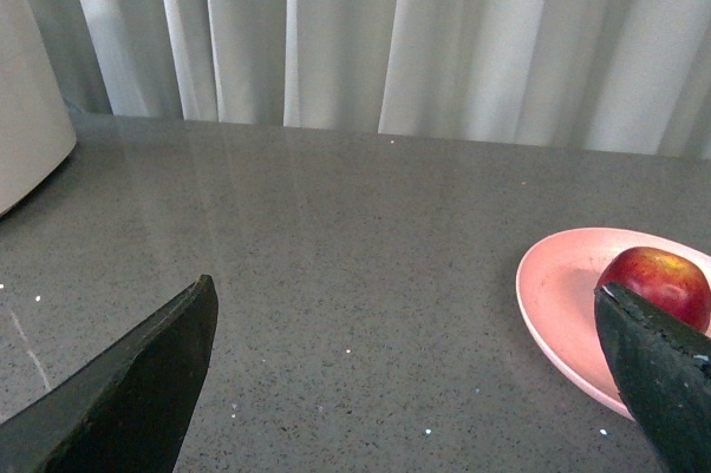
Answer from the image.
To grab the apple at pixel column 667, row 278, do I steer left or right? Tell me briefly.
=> For the apple at pixel column 667, row 278, it's right.
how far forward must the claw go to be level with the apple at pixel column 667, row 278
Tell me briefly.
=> 201 millimetres.
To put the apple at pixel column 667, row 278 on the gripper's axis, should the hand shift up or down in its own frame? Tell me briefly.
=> Shift down.
